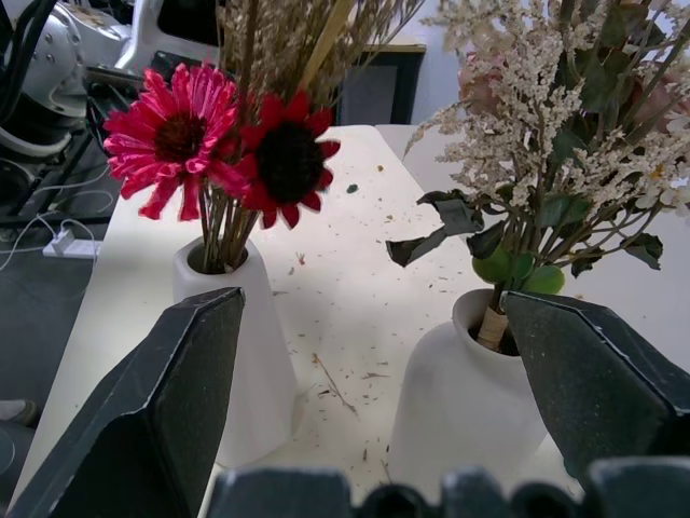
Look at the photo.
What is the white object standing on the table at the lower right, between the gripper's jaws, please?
A white vase
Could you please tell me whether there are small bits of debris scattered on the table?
Yes, small bits of debris are scattered across the table.
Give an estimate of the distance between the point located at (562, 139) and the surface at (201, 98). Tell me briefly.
Looks like 5.1 inches.
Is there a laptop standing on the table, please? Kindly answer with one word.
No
